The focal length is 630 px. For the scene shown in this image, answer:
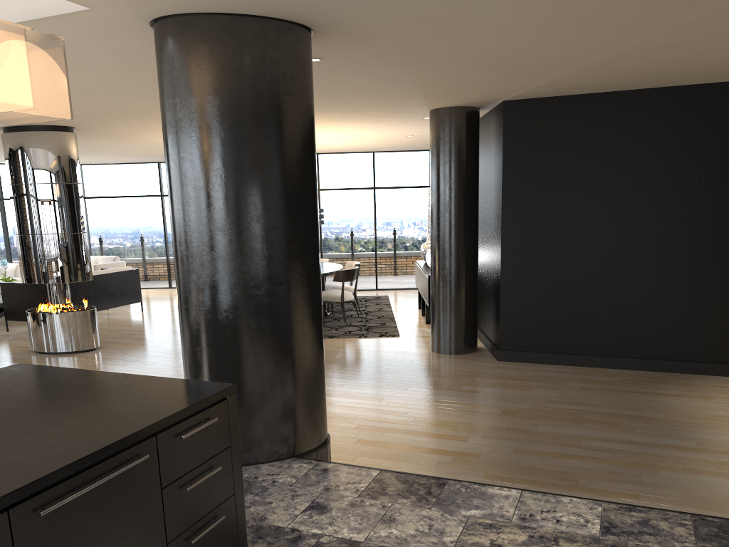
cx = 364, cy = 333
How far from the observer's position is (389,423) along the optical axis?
508cm

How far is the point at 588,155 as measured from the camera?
6207 millimetres

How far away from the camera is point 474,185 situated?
6.98 m

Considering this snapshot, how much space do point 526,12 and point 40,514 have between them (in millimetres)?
3324

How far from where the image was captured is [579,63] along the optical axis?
4733mm

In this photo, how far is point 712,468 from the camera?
13.4 feet

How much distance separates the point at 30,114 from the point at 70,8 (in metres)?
1.44

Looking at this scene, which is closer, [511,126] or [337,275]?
[511,126]

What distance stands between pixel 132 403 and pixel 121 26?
7.73ft

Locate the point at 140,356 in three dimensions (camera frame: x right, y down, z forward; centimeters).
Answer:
(-272, 28, 763)

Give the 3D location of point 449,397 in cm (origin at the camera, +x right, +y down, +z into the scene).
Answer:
(77, 58, 570)

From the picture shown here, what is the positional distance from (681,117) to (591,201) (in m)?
1.06

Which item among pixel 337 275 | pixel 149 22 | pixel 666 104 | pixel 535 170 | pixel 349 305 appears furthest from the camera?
pixel 349 305

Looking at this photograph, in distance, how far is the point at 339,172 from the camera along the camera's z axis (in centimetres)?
1239

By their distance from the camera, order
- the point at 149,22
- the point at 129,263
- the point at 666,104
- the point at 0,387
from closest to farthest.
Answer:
the point at 0,387, the point at 149,22, the point at 666,104, the point at 129,263

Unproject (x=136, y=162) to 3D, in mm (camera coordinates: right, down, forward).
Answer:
(-4837, -3639, 13323)

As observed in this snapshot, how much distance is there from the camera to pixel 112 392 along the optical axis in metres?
2.39

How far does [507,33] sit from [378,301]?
24.8 feet

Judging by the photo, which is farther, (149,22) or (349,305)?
(349,305)

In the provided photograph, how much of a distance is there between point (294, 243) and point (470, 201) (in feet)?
12.4

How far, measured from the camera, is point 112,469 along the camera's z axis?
187 cm

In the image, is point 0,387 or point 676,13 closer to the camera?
point 0,387

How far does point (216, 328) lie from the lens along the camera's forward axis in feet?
11.8
